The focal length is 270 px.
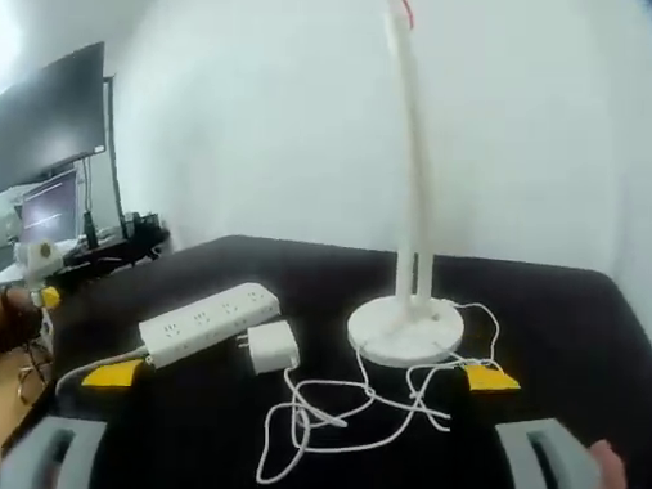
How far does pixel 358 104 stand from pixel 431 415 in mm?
624

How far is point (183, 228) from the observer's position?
1.27 m

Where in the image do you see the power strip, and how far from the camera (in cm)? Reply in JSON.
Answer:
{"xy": [207, 322], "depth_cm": 32.9}

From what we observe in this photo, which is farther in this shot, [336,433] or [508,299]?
[508,299]

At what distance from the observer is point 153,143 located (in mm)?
1286

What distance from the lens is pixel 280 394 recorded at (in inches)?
9.36

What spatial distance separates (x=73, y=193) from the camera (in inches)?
21.36

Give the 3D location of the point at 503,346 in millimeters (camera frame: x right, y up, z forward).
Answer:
(210, -117, 253)

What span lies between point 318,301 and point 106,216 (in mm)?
2646

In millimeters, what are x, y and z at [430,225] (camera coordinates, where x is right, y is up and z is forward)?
(120, 21, 297)

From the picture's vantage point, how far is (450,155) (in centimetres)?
50.7

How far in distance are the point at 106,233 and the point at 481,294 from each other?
6.164 ft

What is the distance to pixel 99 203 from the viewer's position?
1933 millimetres

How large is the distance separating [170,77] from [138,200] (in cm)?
101.4

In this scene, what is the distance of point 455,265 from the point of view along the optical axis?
0.50 meters

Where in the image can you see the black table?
[557,319]

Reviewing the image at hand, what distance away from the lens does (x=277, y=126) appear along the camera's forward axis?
74.8 centimetres

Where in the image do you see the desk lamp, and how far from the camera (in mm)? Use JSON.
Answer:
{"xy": [414, 178], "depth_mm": 271}

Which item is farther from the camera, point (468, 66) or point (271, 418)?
point (468, 66)

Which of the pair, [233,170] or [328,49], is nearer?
[328,49]
